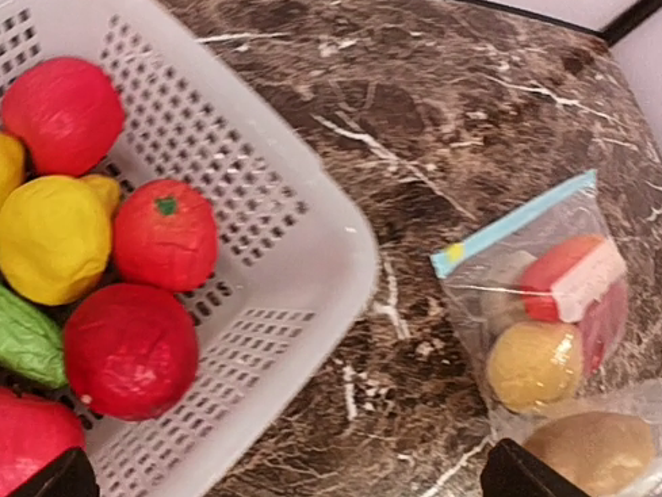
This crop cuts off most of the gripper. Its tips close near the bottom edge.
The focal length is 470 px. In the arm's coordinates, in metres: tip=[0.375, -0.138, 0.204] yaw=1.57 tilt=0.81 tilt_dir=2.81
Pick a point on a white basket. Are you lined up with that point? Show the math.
White basket: at (320, 215)
Going straight down, the gripper lands at: (215, 436)
Gap right in the picture ≈ 0.053 m
Gap up in the picture ≈ 0.104 m
Picture right, in the arm's axes = (cos(yaw), sin(yaw)) = (cos(1.57), sin(1.57)) = (0.001, 1.000)
Picture up, in the arm's axes = (-sin(yaw), cos(yaw)) = (-1.000, 0.001)
Move = gap right * picture right + gap up * picture up = 0.053 * (0.001, 1.000) + 0.104 * (-1.000, 0.001) = (-0.104, 0.053) m
New position = tip + move = (0.375, -0.138) + (-0.104, 0.053) = (0.271, -0.085) m
Distance to move = sqrt((-0.104)^2 + 0.053^2) = 0.117 m
Lined up (within 0.02 m)? 0.117 >= 0.02, so no
